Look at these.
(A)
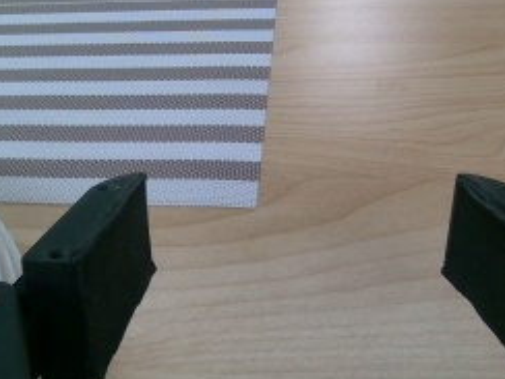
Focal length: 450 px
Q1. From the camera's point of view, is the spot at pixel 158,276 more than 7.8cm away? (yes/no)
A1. yes

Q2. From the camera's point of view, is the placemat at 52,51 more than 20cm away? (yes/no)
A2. yes

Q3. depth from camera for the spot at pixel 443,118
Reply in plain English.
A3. I'd say 22.0cm.

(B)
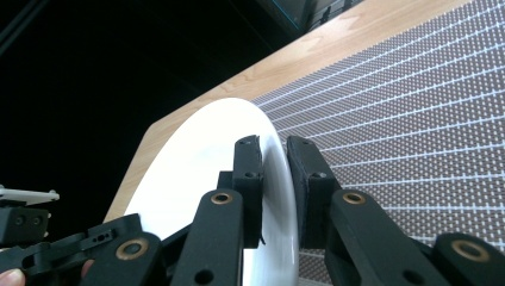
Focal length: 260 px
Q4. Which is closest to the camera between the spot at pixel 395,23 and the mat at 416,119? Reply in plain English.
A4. The mat at 416,119 is in front.

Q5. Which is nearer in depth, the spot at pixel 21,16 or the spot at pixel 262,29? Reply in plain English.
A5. That would be the spot at pixel 21,16.

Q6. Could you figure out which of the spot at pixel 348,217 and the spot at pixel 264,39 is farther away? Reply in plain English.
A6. The spot at pixel 264,39 is further.

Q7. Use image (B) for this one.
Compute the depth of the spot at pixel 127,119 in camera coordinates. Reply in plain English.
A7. It's roughly 113.5cm from the lens.

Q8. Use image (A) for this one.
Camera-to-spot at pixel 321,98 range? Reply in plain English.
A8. Its depth is about 23.5cm.

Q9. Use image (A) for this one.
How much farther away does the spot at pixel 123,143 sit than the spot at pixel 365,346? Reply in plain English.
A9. Looks like 6.4cm.

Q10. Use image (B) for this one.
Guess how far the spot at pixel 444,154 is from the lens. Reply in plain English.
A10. The camera is 11.4cm from the spot at pixel 444,154.

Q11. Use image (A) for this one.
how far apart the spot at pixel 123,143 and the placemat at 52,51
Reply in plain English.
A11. Best guess: 9.8cm.

